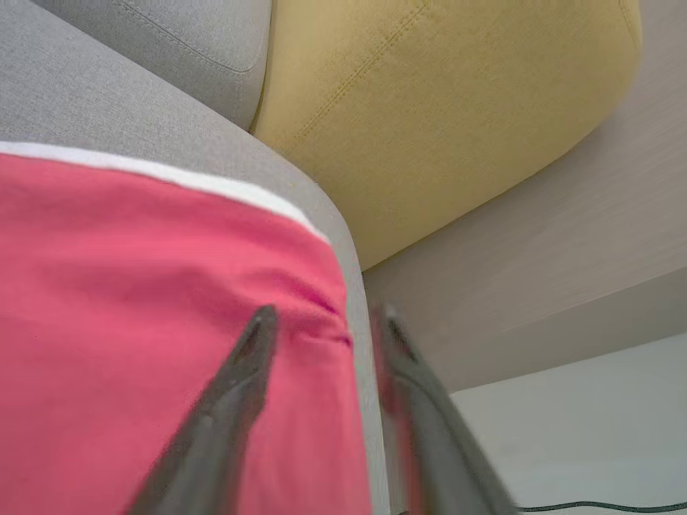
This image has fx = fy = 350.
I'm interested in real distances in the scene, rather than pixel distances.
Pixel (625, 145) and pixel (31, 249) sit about 59.1 centimeters from each other.
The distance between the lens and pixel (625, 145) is 45.7 centimeters.
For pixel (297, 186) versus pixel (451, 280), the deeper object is pixel (451, 280).
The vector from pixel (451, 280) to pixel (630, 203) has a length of 23.2 centimeters.
